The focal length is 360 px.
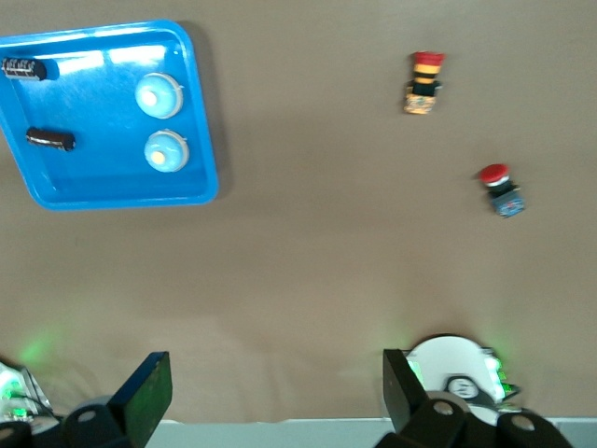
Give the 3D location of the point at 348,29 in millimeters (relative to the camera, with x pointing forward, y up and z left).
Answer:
(480, 262, -64)

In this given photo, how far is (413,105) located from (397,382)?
0.447m

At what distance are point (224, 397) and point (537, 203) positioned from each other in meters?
0.752

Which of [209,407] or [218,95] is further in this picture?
[209,407]

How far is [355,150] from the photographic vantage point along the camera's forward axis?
55.2 cm

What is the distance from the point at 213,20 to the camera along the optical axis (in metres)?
0.491

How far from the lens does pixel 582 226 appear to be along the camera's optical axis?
568 mm

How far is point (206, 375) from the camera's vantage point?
0.809 meters

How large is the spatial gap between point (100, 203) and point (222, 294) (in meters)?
0.270

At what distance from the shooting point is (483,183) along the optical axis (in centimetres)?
55.4

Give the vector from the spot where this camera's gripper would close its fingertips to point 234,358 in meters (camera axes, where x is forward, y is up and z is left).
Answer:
(0.612, -0.228, 0.132)

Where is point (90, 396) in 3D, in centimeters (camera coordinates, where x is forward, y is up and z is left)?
(88.7, -42.4, 52.3)

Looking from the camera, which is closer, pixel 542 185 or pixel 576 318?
pixel 542 185

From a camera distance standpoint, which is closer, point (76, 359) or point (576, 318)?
point (576, 318)

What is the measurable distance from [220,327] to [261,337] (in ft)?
0.284

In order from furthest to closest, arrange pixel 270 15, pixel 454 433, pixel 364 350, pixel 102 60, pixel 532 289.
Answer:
pixel 364 350, pixel 532 289, pixel 102 60, pixel 270 15, pixel 454 433

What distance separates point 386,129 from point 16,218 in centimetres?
68.8

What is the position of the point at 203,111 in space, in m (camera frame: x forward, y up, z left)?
(0.515, 0.163, 0.139)

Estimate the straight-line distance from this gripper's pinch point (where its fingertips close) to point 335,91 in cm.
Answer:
43.7

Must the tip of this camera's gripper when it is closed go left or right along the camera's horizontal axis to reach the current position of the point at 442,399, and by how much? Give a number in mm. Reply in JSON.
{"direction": "right", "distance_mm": 54}

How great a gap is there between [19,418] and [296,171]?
3.145 feet

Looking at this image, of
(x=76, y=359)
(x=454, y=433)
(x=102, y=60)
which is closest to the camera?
(x=454, y=433)

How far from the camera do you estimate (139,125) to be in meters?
0.565

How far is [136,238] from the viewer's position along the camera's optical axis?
66.3 centimetres

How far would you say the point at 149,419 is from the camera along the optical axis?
5.02 inches

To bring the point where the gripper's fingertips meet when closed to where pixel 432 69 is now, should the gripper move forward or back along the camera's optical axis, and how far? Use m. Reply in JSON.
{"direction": "forward", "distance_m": 0.302}

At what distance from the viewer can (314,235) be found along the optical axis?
0.623m
